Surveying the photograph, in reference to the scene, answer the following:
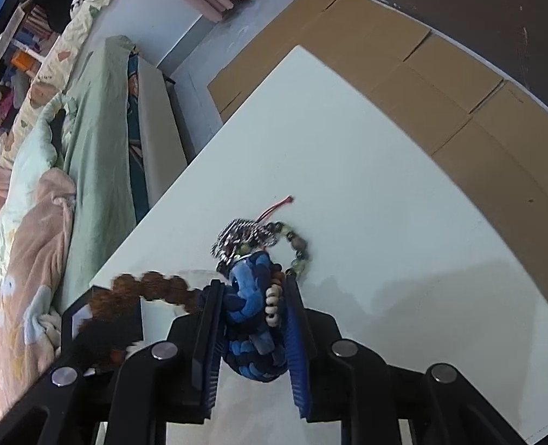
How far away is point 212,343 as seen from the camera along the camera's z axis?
9.2 centimetres

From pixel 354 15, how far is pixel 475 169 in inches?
26.29

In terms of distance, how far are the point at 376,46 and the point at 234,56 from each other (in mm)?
694

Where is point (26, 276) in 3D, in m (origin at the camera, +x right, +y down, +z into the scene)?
(-0.509, 0.122, 0.548)

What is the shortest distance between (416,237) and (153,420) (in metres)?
0.166

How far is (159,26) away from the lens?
57.04 inches

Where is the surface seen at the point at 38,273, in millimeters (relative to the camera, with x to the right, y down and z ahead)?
(-473, 113, 547)

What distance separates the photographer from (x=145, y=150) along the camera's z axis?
905mm

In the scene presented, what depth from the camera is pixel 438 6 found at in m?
0.593

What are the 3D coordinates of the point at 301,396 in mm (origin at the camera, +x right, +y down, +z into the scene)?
(8, 45, 78)

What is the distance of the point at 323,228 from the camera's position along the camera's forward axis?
228 millimetres

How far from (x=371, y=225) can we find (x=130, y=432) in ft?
0.588

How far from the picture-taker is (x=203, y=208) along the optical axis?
32.5 centimetres

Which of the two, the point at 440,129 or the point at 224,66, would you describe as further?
the point at 224,66

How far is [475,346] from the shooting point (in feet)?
0.458

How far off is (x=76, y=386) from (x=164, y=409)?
0.074 ft

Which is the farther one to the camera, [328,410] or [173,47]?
[173,47]

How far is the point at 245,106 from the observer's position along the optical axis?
1.080 ft

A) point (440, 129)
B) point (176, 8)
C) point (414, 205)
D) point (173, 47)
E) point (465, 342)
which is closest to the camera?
point (465, 342)

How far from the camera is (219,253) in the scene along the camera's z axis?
0.287 metres

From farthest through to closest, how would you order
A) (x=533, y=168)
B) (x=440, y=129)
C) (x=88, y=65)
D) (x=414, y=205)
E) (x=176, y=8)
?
(x=176, y=8), (x=88, y=65), (x=440, y=129), (x=533, y=168), (x=414, y=205)

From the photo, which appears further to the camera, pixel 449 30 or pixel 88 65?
pixel 88 65

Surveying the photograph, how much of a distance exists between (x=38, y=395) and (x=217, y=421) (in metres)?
0.210
